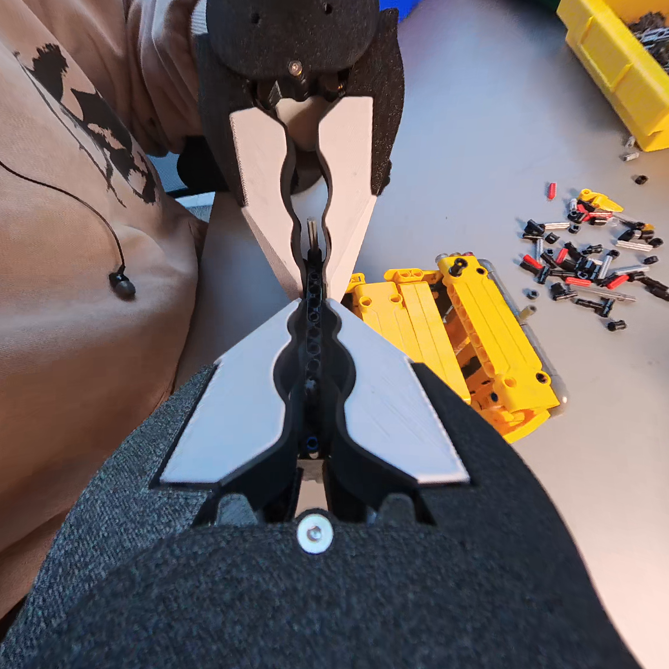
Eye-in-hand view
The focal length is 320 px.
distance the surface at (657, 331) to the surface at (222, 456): 31.6 cm
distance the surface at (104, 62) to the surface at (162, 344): 24.6 cm
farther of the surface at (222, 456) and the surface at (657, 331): the surface at (657, 331)
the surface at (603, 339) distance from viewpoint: 24.7 cm
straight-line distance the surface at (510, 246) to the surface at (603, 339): 10.1 cm
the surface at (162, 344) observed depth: 25.2 cm
